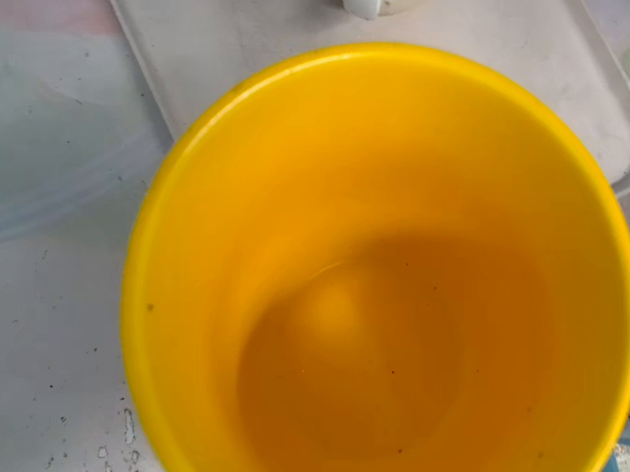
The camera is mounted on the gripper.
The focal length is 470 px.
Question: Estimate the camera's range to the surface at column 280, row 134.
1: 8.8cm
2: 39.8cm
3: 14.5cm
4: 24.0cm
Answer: 1

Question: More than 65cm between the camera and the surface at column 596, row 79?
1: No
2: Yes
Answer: 1

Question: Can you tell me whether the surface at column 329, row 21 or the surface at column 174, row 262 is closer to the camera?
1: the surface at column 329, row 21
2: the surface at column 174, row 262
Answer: 2

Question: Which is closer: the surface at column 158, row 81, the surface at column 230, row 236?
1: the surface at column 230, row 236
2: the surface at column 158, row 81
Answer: 1

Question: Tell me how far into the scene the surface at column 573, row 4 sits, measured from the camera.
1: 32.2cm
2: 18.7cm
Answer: 1

